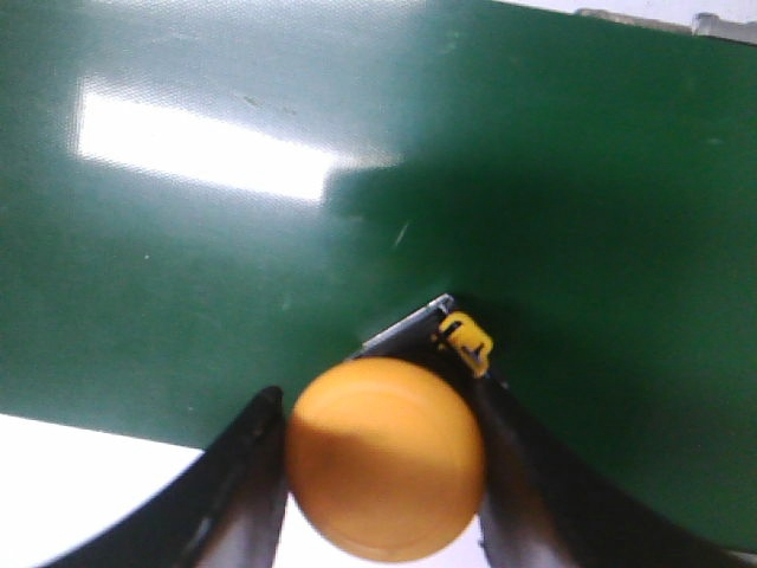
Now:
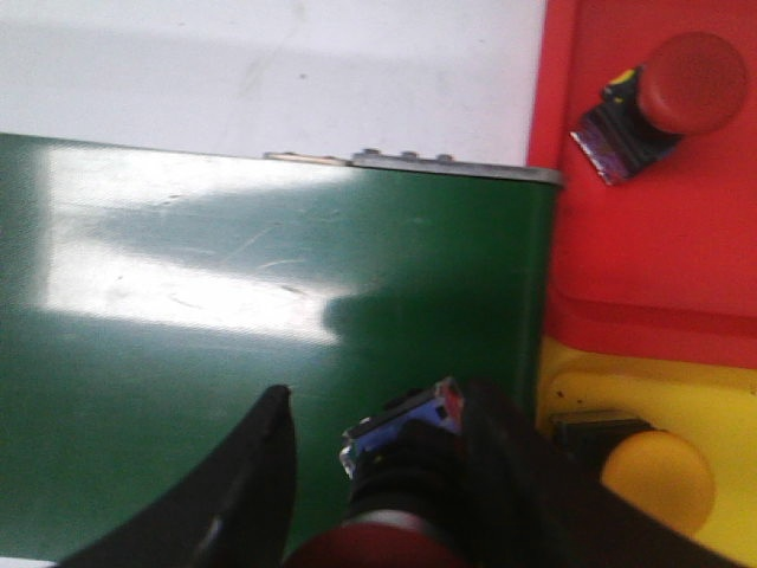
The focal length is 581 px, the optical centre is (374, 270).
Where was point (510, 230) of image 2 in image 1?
out of view
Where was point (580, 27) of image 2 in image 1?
out of view
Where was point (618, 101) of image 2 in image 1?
out of view
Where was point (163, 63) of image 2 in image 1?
out of view
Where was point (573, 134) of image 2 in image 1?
out of view
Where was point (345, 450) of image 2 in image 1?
moved
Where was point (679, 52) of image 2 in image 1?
out of view
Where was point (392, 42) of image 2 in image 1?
out of view
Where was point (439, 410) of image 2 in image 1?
moved
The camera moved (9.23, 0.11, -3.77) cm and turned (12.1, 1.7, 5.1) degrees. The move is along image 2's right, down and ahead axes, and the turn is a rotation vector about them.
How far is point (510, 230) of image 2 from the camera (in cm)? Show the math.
Same point in image 1: out of view, so can't triangulate
Estimated depth ≈ 21.2 cm
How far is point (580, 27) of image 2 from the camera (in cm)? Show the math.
Same point in image 1: out of view, so can't triangulate
Estimated depth ≈ 28.8 cm
